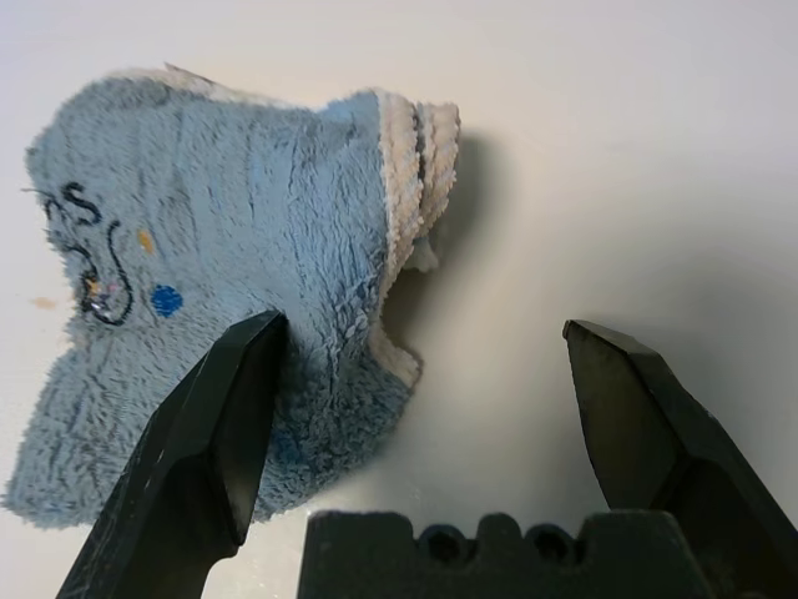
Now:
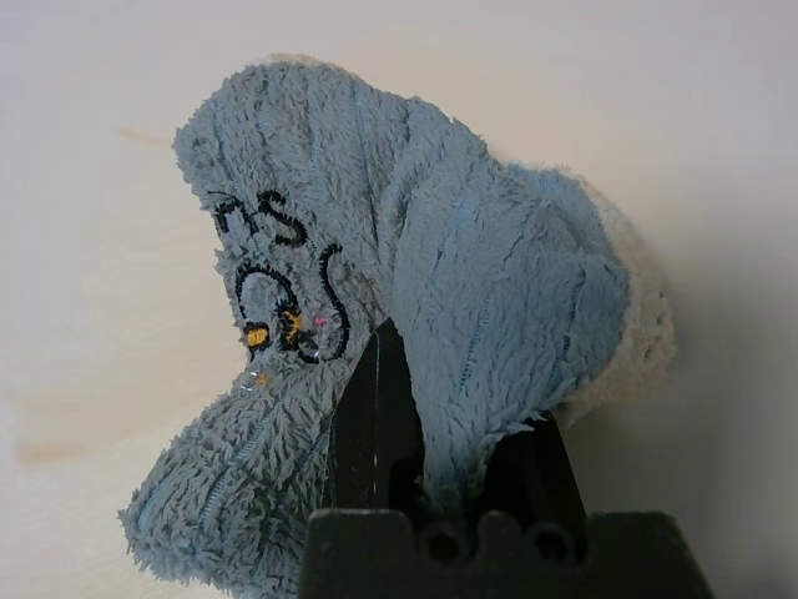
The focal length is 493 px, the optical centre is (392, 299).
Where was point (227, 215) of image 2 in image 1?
moved
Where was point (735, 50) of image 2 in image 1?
[270, 63]
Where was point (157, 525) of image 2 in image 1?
moved
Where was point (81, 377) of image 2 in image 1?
out of view
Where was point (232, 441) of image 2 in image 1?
moved
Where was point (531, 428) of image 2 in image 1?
on the gripper
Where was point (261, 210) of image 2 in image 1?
moved
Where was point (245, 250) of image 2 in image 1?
moved
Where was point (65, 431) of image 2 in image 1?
out of view
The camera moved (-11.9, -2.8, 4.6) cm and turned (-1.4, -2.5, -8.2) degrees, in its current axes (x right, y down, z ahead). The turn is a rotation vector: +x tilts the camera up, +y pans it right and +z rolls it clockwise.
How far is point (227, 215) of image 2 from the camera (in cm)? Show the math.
In image 1: it moved, so can't triangulate
Depth ≈ 12.2 cm
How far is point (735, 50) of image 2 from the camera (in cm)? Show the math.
In image 1: (270, 63)
Lens distortion: small
With the camera's turn undone = (270, 63) rotated by (1.4, 2.5, 8.2) degrees = (327, 36)
Parallax in x = 327 - 735 = -408 px
Pixels from centre = 327 - 392 = -65 px
Depth = (focal length × move right - pixels from centre × move ahead) / parallax = (493 × (-11.9) - (-65) × 4.6) / (-408) = (-5866.7 - (-299)) / (-408) = -5567.7 / (-408) = 13.6 cm
